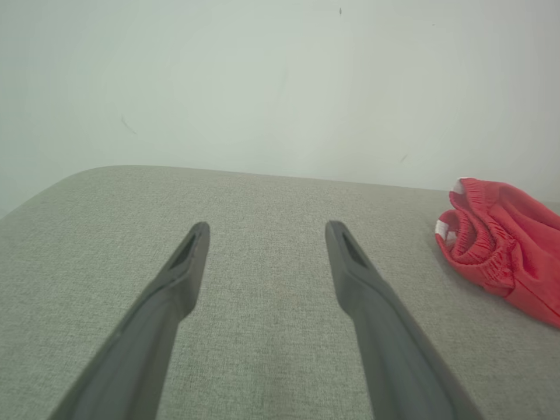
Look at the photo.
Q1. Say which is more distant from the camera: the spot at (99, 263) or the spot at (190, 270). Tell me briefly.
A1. It's the spot at (99, 263).

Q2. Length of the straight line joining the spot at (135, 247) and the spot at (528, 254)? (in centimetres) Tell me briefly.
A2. Somewhere around 34.5 centimetres.

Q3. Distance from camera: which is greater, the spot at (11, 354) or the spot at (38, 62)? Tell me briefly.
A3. The spot at (38, 62).

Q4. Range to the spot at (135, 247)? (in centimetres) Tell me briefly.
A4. It's 26.6 centimetres away.

